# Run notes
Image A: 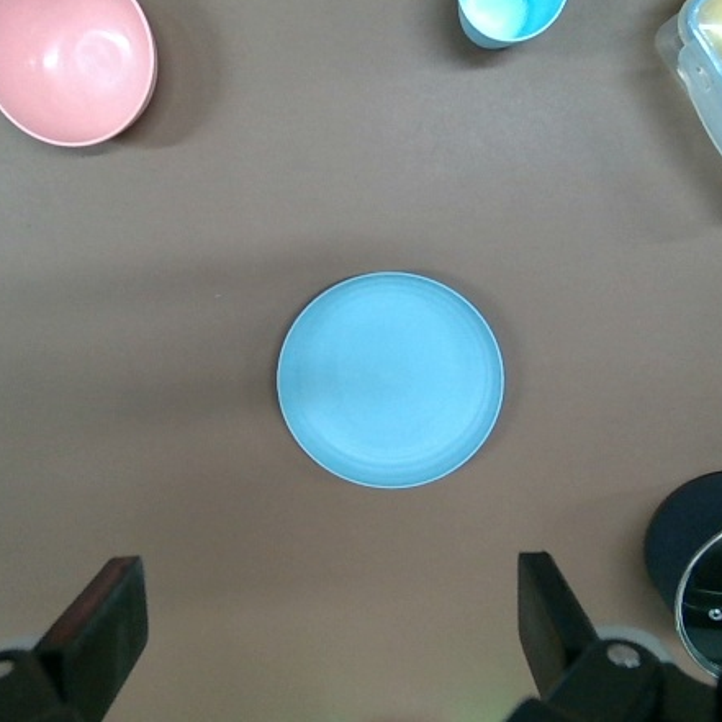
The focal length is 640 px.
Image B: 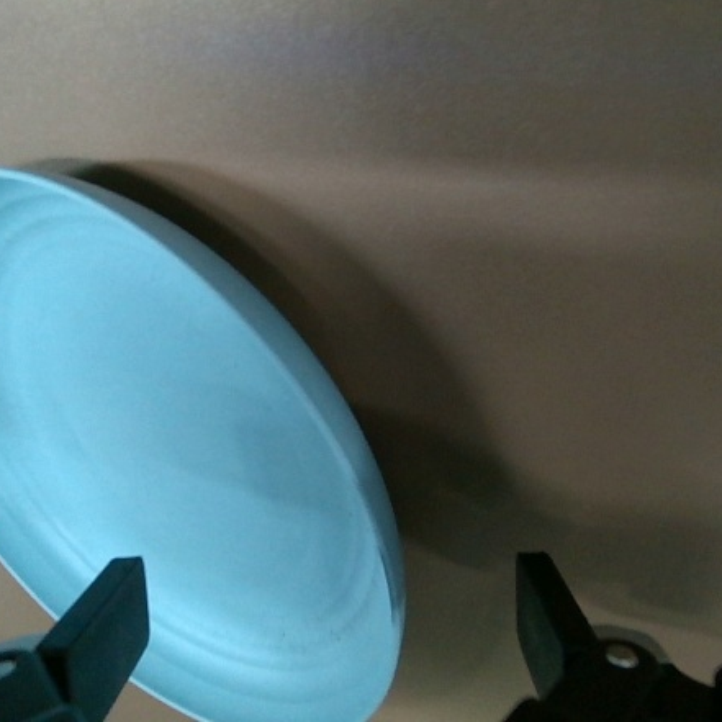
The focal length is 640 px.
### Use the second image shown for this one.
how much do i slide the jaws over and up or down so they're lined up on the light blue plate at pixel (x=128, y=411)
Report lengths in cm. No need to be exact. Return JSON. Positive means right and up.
{"right_cm": -7, "up_cm": 3}

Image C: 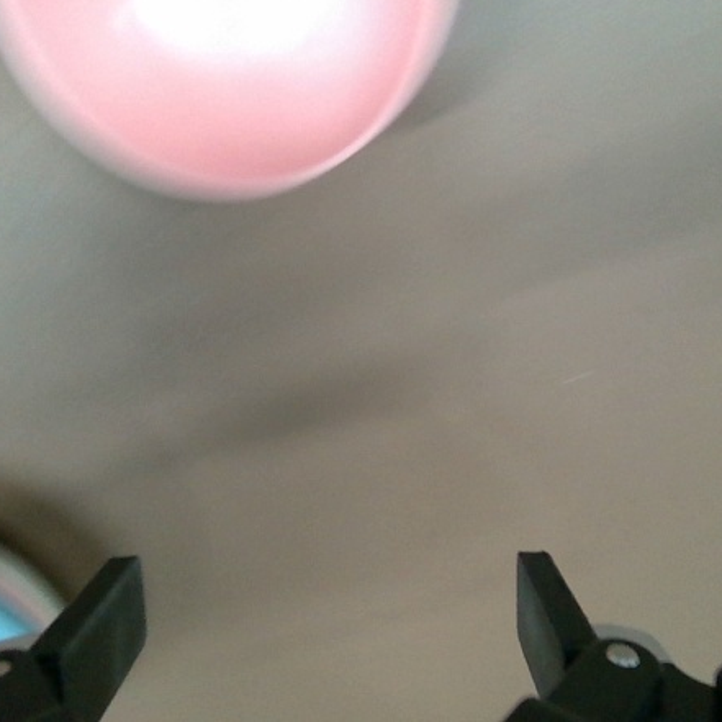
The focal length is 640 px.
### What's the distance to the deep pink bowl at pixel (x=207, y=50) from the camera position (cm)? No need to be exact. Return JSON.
{"estimate_cm": 23}

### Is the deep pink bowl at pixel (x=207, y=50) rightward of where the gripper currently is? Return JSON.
{"estimate": false}

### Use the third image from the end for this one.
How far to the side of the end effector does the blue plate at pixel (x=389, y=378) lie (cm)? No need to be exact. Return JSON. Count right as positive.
{"right_cm": 3}

